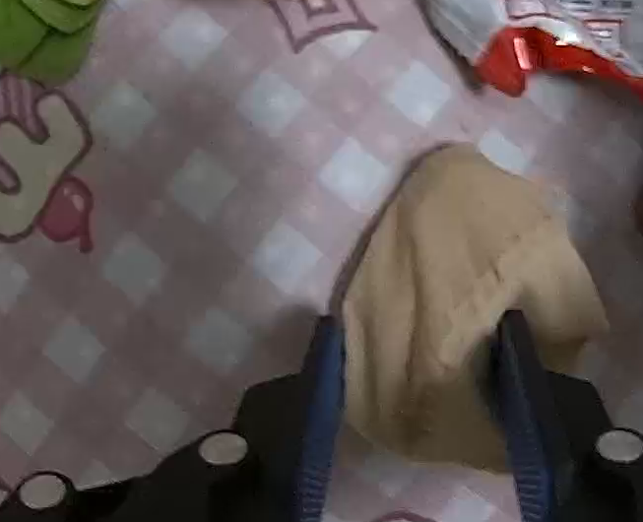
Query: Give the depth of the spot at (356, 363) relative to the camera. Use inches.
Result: About 4.9 inches from the camera.
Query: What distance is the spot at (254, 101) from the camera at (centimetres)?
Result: That's 13.2 centimetres.
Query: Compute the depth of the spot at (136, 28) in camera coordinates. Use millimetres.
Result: Looks like 129 millimetres.
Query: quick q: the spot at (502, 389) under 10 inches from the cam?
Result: Yes.
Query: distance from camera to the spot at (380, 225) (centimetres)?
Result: Somewhere near 13.0 centimetres.
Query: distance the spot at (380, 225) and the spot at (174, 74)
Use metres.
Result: 0.057 metres
